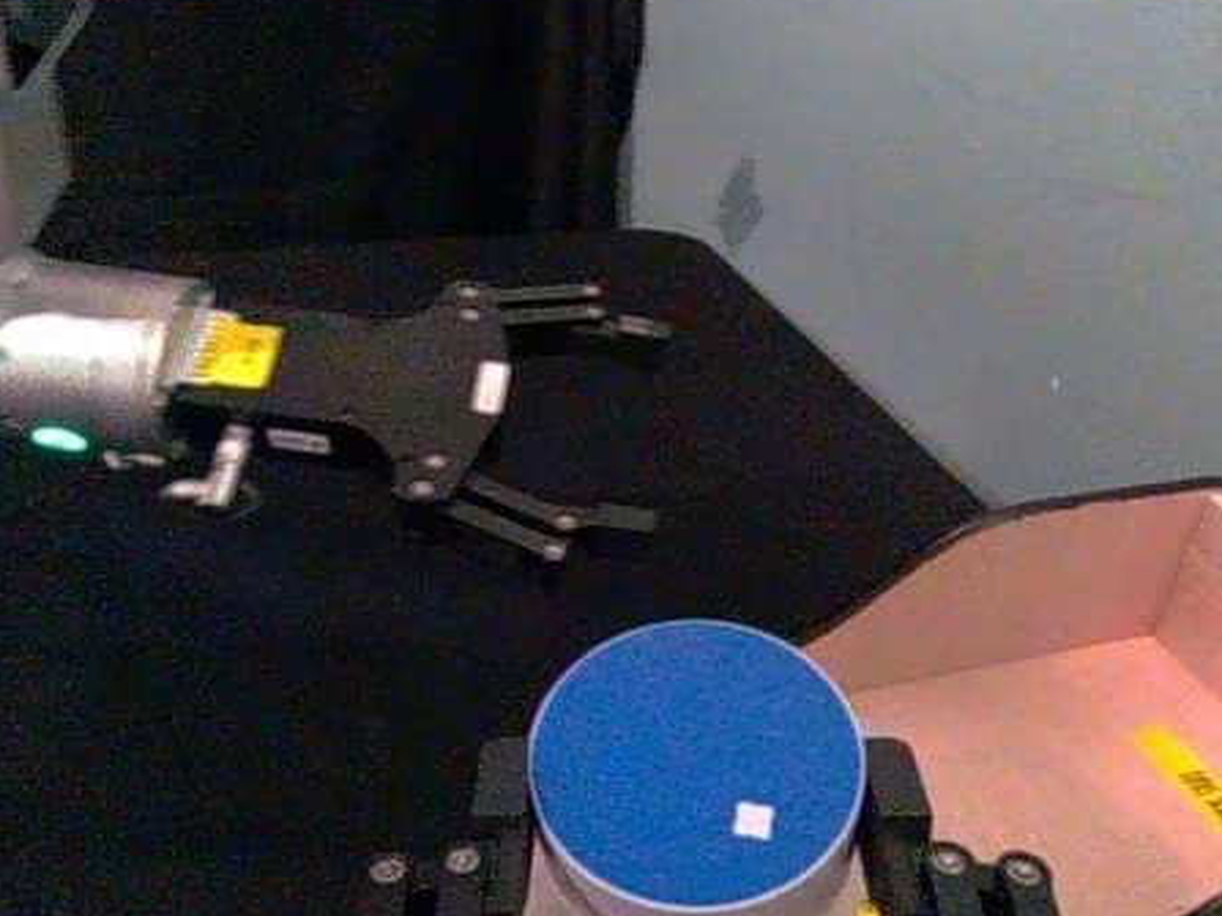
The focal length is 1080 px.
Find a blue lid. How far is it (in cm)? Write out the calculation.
Location: (698, 756)
Endpoints: (531, 764), (862, 764)
Apparent size = 862 − 531 = 331 px
Real size ≈ 4.5 cm
Depth = focal length × real size / apparent size = 1080 × 4.5 / 331 = 14.7 cm
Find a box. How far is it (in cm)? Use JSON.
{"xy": [1135, 693], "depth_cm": 31.2}
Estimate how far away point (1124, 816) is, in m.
0.27
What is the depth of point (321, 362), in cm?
33.1
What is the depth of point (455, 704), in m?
0.40
